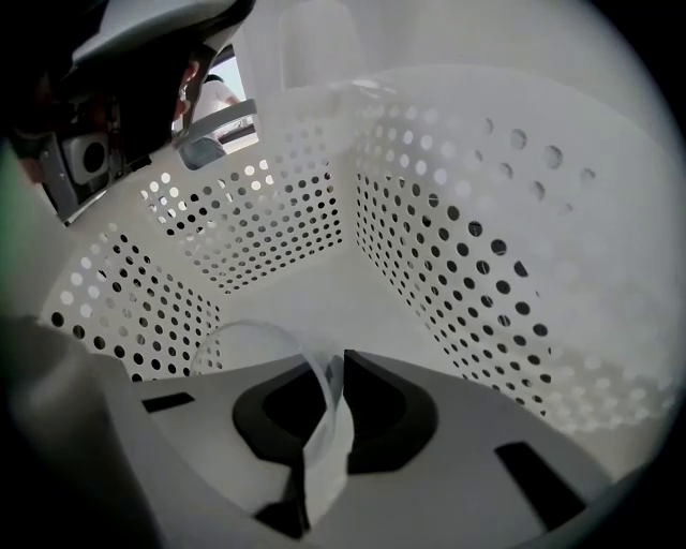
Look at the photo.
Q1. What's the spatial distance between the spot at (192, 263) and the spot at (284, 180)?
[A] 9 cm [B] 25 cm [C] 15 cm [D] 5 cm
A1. C

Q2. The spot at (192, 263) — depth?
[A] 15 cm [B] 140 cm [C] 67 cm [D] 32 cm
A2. A

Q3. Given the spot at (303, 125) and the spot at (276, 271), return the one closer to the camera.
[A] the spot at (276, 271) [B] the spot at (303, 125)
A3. B

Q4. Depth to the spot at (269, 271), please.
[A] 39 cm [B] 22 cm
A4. B

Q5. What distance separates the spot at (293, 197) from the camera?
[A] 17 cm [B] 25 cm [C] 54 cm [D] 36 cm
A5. A

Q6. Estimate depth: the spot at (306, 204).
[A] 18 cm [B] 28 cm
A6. A

